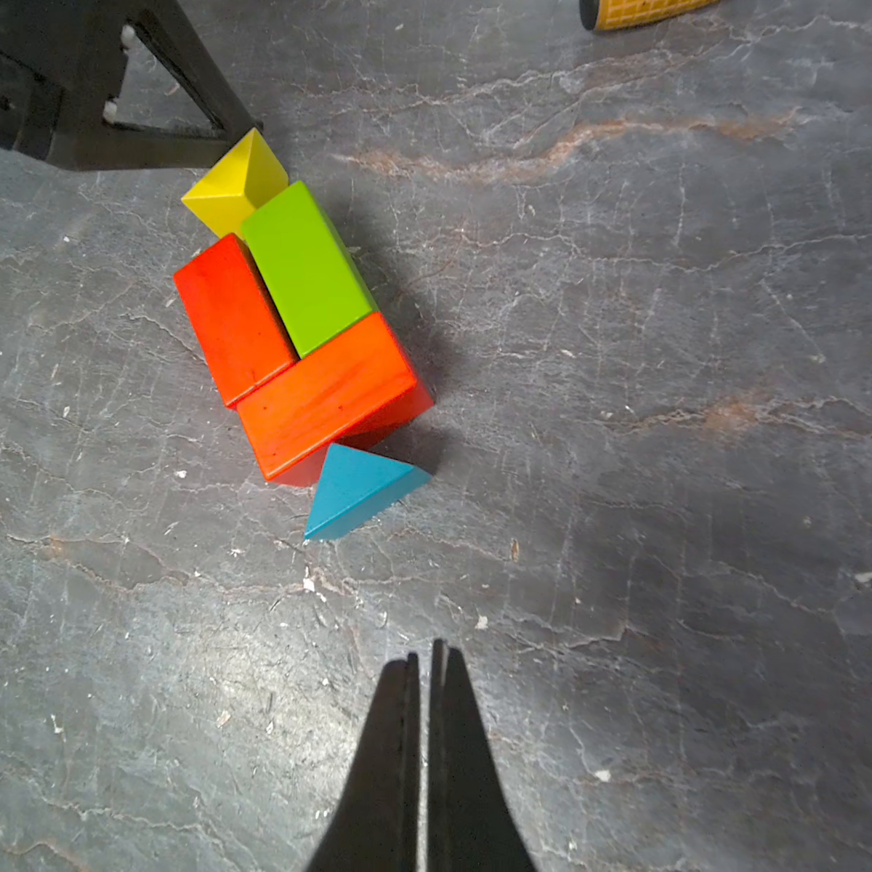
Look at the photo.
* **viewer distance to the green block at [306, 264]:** 177 mm.
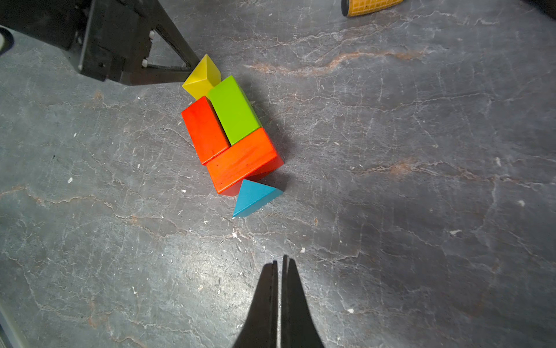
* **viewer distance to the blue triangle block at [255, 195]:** 157 mm.
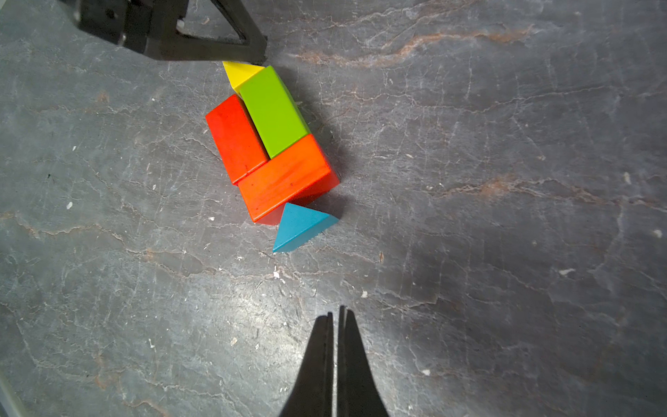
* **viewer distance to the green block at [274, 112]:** 162 mm.
